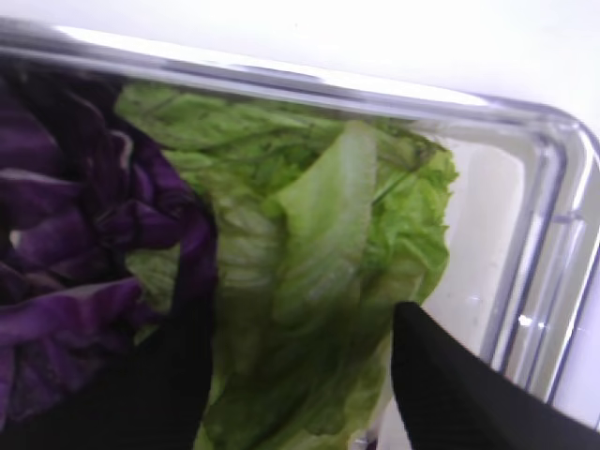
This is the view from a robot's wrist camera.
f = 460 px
Query: How far should you strafe to line up with the light green lettuce at (319, 235) (mm)? Leave out the unit. Count right as positive.
Result: 4
Query: Up-down offset from the TCP line to the light green lettuce at (319, 235), per the wrist camera (mm)? Leave out the unit. Positive means down.
Result: -29
Query: I'd like the distance from the camera to the light green lettuce at (319, 235). Use mm. Leave out the unit.
Result: 110
